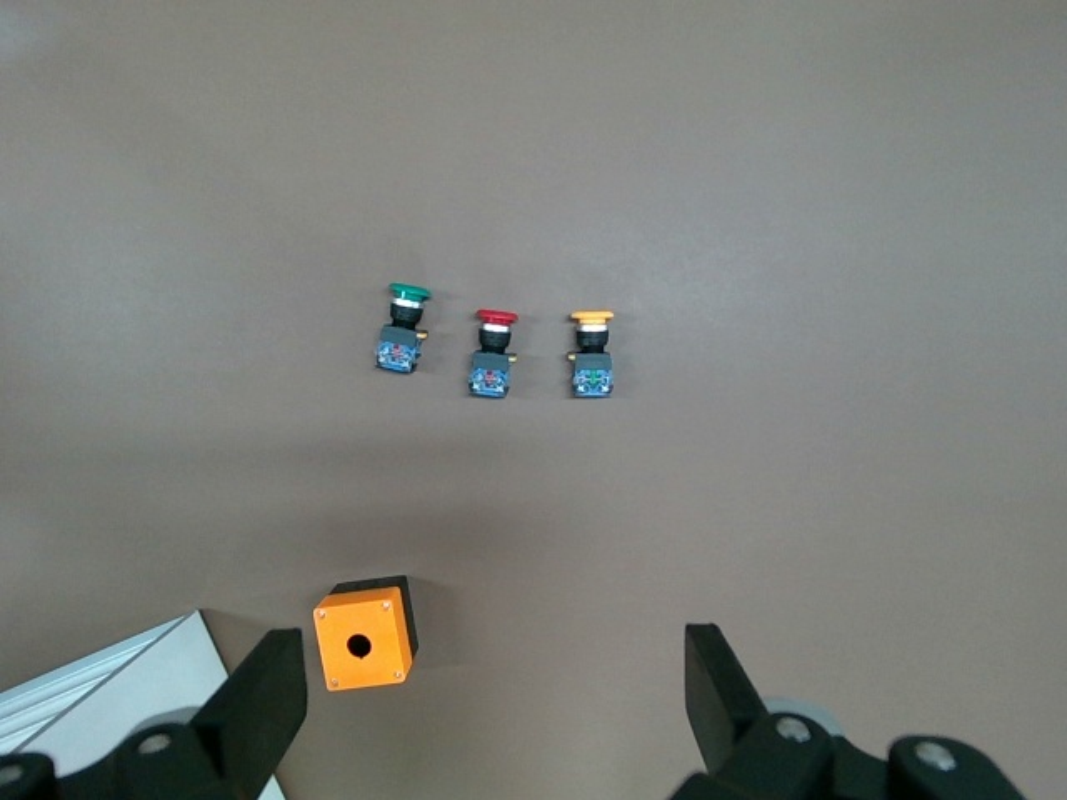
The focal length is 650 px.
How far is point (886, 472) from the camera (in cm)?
60.8
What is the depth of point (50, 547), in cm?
63.1
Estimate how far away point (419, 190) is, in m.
0.59
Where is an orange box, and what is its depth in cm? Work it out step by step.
Position in the image: (364, 624)
Opposite edges: (318, 641), (414, 626)
Apparent size = sqrt((414 - 318)^2 + (641 - 626)^2) = 97 px
Physical size ≈ 8.5 cm
Distance from the camera = focal length * physical size / apparent size = 650 * 8.5 / 97 = 57.0 cm
